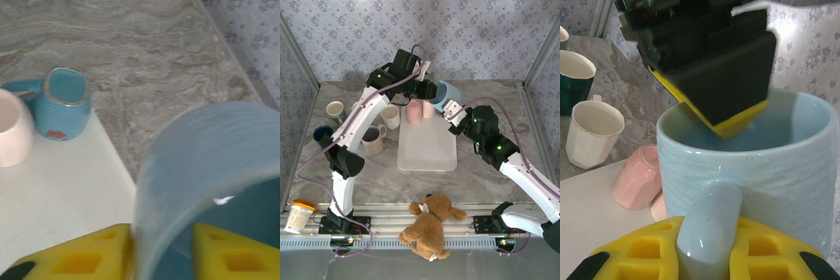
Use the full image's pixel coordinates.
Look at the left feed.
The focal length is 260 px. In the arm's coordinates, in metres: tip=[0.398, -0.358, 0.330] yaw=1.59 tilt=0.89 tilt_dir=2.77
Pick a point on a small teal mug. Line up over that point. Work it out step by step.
Small teal mug: at (65, 105)
Going straight down, the gripper lands at: (68, 235)
Error right in the picture ≈ -0.032 m
Error up in the picture ≈ 0.143 m
Picture right, in the arm's axes = (cos(yaw), sin(yaw)) = (cos(1.59), sin(1.59)) = (-0.019, 1.000)
Picture up, in the arm's axes = (-sin(yaw), cos(yaw)) = (-1.000, -0.019)
Move = error right × picture right + error up × picture up = -0.032 × (-0.019, 1.000) + 0.143 × (-1.000, -0.019) = (-0.142, -0.035) m
Target = tip + move = (0.398, -0.358) + (-0.142, -0.035) = (0.256, -0.393) m
Distance to move = √((-0.142)² + (-0.035)²) = 0.146 m
Lined up to begin with (within 0.02 m)? 0.146 ≥ 0.02, so no
